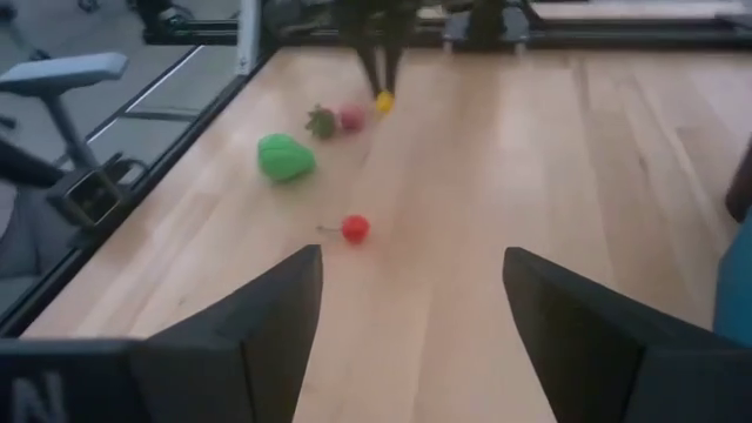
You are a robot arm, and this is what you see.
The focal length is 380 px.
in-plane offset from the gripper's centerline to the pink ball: left: 4.0 centimeters and up: 0.2 centimeters
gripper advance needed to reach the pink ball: 38.4 centimeters
